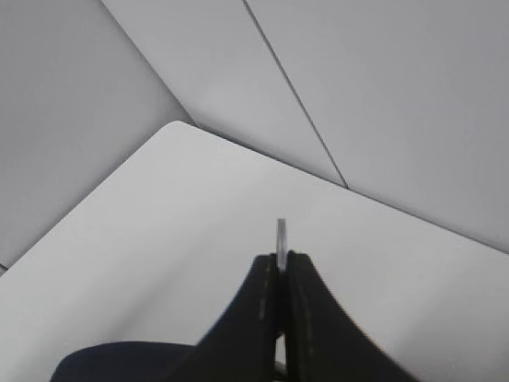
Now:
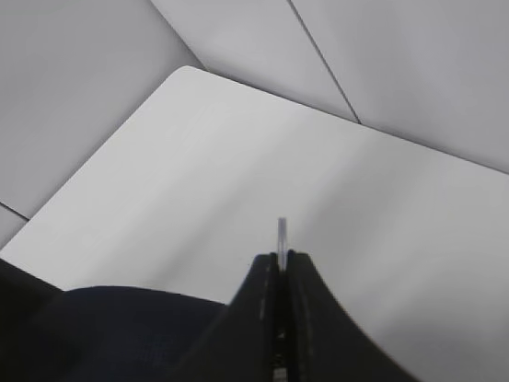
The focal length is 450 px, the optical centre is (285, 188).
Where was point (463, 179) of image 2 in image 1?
[442, 245]
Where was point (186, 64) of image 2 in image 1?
[176, 120]
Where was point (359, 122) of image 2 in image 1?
[346, 187]
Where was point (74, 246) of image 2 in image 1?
[51, 298]
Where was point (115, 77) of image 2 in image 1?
[104, 129]
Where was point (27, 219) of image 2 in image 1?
[5, 268]
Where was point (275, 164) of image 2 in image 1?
[262, 222]
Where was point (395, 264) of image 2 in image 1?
[379, 328]
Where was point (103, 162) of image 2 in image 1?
[86, 212]
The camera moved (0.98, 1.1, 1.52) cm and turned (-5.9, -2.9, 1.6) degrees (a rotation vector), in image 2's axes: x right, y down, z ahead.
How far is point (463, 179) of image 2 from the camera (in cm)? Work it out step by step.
In image 1: (442, 245)
Lens distortion: small
Without the rotation = (442, 245) rotated by (5.9, 2.9, -1.6) degrees = (468, 194)
Parallax in y = 194 − 179 = 15 px
Pixels from centre = 194 − 188 = 6 px
Depth = (focal length × move down − pixels from centre × move ahead) / parallax = (450 × 1.1 − 6 × 1.52) / 15 = (495 − 9.12) / 15 = 485.88 / 15 = 32.4 cm
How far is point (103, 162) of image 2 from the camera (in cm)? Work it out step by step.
In image 1: (86, 212)
Lens distortion: small
Without the rotation = (86, 212) rotated by (5.9, 2.9, -1.6) degrees = (113, 171)
Parallax in x = 113 − 103 = 10 px
Pixels from centre = 113 − 285 = -172 px
Depth = (focal length × move right − pixels from centre × move ahead) / parallax = (450 × 0.98 − (-172) × 1.52) / 10 = (441 − (-261.44)) / 10 = 702.44 / 10 = 70.2 cm
